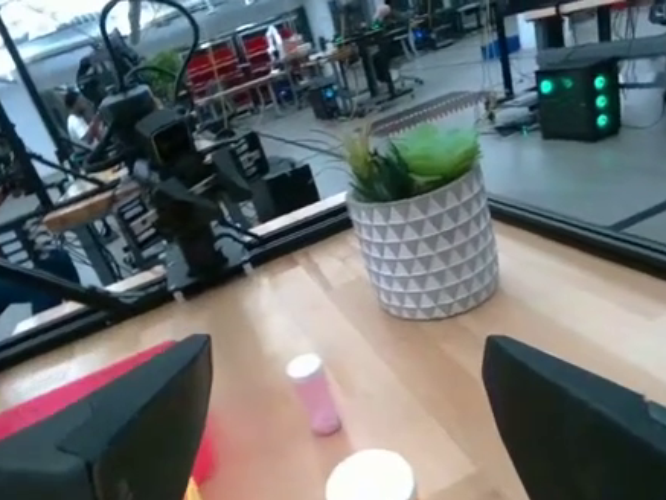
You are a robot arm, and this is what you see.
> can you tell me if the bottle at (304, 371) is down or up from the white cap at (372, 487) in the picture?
Up
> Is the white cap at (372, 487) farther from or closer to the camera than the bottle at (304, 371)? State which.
Closer
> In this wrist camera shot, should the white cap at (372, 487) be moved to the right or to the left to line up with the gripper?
Left
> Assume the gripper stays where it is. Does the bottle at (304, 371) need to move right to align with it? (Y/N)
Y
